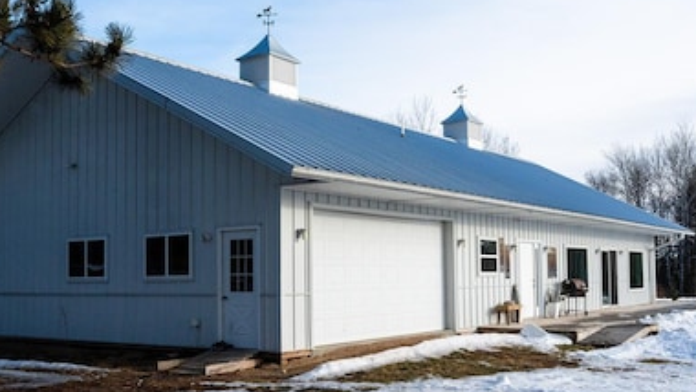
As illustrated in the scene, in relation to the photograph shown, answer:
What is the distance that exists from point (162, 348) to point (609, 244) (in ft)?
48.2

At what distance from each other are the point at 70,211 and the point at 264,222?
4672 mm

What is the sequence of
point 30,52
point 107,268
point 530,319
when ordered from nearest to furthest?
point 30,52 → point 107,268 → point 530,319

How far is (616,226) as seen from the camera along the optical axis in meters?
23.4

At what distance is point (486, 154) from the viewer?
2525cm

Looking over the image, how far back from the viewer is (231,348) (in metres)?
12.9

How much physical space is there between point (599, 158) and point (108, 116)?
147 ft

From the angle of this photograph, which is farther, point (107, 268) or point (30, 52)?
point (107, 268)

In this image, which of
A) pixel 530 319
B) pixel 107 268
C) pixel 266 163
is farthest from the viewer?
pixel 530 319

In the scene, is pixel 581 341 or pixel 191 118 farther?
pixel 581 341

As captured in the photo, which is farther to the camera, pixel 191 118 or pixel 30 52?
pixel 191 118

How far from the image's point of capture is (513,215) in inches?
723

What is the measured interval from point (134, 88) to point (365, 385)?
609cm

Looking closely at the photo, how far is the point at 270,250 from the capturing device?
1242cm

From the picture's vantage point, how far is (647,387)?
421 inches

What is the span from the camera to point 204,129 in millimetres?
12489

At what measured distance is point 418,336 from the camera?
49.8 ft

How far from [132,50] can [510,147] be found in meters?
35.8

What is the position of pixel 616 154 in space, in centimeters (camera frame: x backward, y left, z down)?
(-5278, -1714, -262)

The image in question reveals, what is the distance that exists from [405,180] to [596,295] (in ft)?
35.9

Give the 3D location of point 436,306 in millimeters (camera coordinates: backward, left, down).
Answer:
(-15962, -1693, 2102)

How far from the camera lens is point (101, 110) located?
49.0ft

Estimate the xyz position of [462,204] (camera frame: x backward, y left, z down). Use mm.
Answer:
(-15701, -2152, 155)
